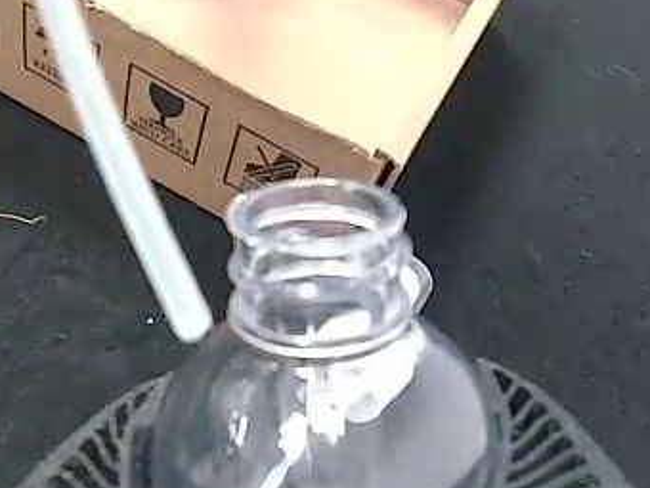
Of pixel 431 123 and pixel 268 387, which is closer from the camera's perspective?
pixel 268 387

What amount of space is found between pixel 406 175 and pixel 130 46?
97 millimetres

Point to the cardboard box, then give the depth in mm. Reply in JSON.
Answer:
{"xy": [339, 18], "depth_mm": 293}

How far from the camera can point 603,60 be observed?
1.056ft

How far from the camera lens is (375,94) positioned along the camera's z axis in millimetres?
277

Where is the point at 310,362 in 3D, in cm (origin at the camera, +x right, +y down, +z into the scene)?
(-0.2, 1.3, 9.8)

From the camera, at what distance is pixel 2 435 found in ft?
0.625

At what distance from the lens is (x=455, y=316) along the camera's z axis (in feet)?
0.794

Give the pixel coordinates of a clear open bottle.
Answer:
[320,418]

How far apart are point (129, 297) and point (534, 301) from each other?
0.116 m

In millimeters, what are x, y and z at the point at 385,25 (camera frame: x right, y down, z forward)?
(20, -74, 297)

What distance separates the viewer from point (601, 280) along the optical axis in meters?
0.264

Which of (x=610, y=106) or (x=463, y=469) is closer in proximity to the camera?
(x=463, y=469)

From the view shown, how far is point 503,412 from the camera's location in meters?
0.111

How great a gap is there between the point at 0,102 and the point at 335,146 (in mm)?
101

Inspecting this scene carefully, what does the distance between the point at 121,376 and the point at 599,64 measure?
211 mm

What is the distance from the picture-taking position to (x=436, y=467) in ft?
0.327

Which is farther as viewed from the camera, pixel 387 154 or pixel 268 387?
pixel 387 154

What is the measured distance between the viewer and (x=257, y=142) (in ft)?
0.680
